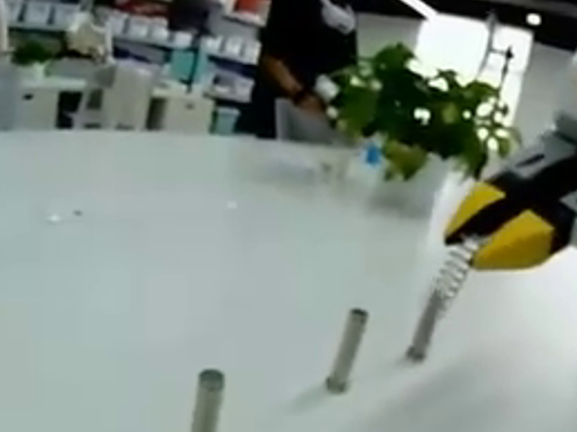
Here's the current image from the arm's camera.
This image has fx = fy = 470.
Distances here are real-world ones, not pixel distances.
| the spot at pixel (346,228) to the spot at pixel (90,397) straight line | 514 mm |
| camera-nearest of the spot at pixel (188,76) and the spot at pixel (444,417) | The spot at pixel (444,417) |
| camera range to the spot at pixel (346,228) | 705 mm |
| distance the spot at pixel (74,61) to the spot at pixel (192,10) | 1316 mm |
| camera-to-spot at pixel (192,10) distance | 3765 mm |
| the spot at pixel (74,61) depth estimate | 2841 mm |
